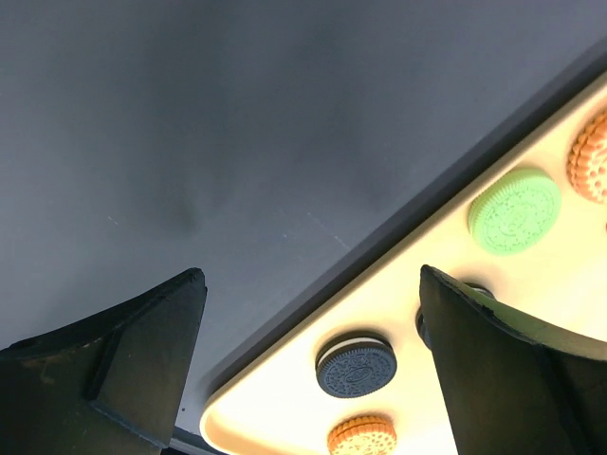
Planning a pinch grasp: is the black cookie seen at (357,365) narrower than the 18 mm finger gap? nope
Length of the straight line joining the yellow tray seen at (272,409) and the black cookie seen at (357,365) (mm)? I get 69 mm.
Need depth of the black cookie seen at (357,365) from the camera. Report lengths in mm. Somewhere near 203 mm.
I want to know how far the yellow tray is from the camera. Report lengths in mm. 231 mm.
